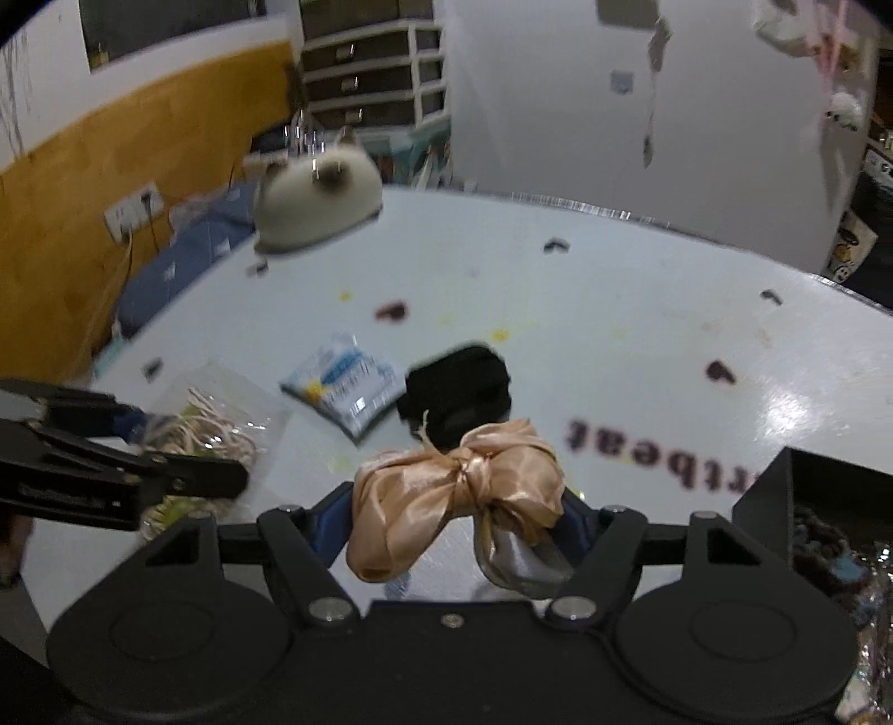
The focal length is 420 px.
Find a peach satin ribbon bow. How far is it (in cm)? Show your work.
Position in the image: (503, 474)
Edges: (353, 517), (559, 467)
Apparent span = sqrt((559 - 353)**2 + (517 - 467)**2) = 212 px
Real span ~ 6.1 cm
Depth = focal length * real span / apparent span = 420 * 6.1 / 212 = 12.1 cm
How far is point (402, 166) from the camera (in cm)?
89.7
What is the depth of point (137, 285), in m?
0.701
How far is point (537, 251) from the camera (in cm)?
42.7
